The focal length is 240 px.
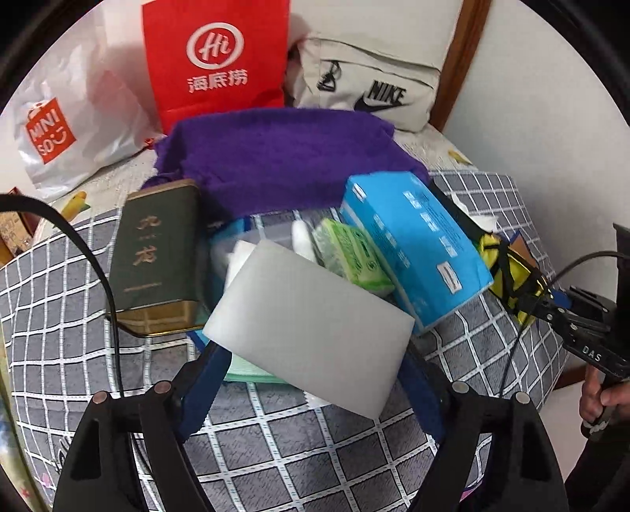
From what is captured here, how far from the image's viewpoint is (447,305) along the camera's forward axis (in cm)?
16.2

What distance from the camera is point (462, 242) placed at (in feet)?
0.630

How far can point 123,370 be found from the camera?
14.6 centimetres

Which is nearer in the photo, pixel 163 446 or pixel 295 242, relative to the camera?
pixel 163 446

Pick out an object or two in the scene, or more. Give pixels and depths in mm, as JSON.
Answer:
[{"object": "dark green tin box", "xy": [158, 252], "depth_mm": 146}, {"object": "purple towel", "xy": [284, 162], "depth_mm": 296}, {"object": "grey checked blanket", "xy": [276, 445], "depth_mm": 145}, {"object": "white rectangular foam sponge", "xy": [311, 327], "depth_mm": 92}]

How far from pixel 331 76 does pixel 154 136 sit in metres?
0.326

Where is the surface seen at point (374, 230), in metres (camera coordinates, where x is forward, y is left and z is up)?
(0.214, -0.058, 0.039)

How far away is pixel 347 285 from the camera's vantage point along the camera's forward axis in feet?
0.330

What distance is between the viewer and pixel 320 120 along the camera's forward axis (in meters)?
0.349

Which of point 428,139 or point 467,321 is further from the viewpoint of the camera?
point 428,139

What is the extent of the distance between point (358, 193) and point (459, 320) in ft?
0.542

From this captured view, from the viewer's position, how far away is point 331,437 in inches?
6.03

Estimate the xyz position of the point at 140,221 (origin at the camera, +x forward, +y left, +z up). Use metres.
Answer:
(0.156, 0.137, 0.042)

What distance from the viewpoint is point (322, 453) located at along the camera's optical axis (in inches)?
5.79

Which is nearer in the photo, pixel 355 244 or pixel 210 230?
pixel 355 244

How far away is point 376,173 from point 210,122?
274 millimetres

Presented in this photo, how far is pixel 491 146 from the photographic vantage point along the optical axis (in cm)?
45.3

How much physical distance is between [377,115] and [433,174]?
0.165 metres
